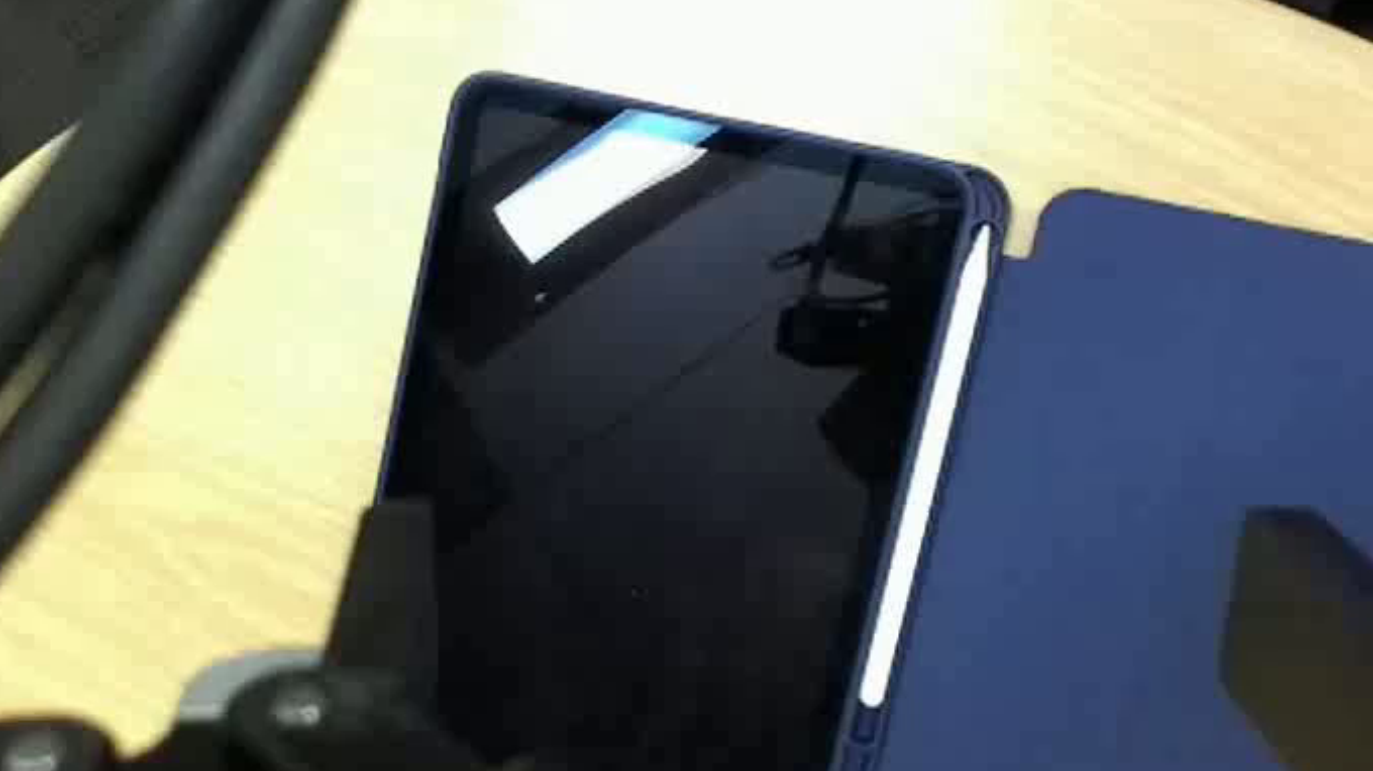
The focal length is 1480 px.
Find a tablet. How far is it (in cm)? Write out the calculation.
Location: (701, 277)
Edges: (394, 419), (928, 530)
Size in the image = √((928 − 394)² + (530 − 419)²) = 545 px
Real size ≈ 19.1 cm
Depth = focal length × real size ÷ size in the image = 1480 × 19.1 ÷ 545 = 51.9 cm
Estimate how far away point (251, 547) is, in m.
0.561
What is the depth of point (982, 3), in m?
0.487
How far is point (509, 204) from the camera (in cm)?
52.1
